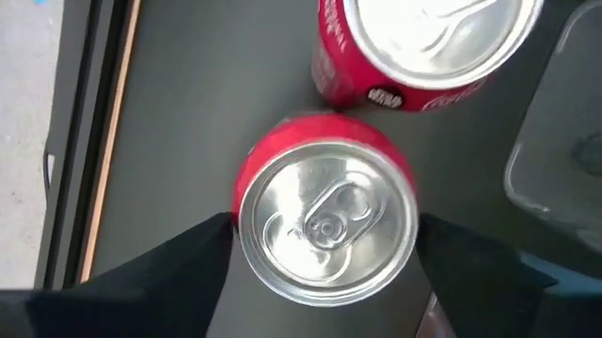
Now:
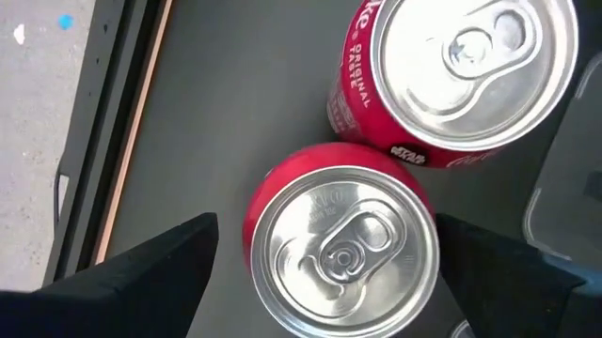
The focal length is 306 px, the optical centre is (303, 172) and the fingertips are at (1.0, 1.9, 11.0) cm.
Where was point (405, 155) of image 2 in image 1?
[382, 99]
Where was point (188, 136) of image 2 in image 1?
[173, 107]
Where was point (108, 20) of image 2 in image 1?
out of view
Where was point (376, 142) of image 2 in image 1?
[355, 89]
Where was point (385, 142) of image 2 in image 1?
[362, 86]
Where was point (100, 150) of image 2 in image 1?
[83, 130]
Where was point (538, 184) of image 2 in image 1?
[519, 138]
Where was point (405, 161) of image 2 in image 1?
[382, 106]
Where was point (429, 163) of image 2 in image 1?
[405, 106]
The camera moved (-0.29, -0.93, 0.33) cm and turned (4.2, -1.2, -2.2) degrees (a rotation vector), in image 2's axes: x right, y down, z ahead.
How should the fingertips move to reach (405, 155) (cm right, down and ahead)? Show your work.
In image 1: (382, 99)
Lens distortion: small
With the camera's turn undone = (382, 99) rotated by (-4.2, 1.2, 2.2) degrees = (390, 125)
Parallax in y = 125 - 155 = -30 px
Pixels from centre = 125 - 172 = -47 px
Depth = (focal length * move down - pixels from centre * move ahead) / parallax = (306 * (-0.93) - (-47) * 0.33) / (-30) = (-284.58 - (-15.51)) / (-30) = -269.07 / (-30) = 9.0 cm
Right of the camera = (x - centre x) * depth / focal length = (405 - 303) * 9.0 / 306 = 3.0 cm
Down from the camera = (y - centre y) * depth / focal length = (155 - 172) * 9.0 / 306 = -0.5 cm
From the fingertips = (right, down, depth) - fingertips = (3.0, -0.5, 9.0) - (1.0, 1.9, 11.0) = (2.0, -2.4, -2.0) cm
Would closing now pinch that exact spot? no
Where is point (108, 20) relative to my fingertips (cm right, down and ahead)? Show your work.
In image 1: out of view, so can't triangulate
Estimated depth ≈ 17.7 cm
Right of the camera ≈ -11.5 cm
Down from the camera ≈ -8.9 cm
From the fingertips = (right, down, depth) - fingertips = (-11.5, -8.9, 17.7) - (1.0, 1.9, 11.0) = (-12.5, -10.8, 6.7) cm
Would closing now pinch that exact spot? no
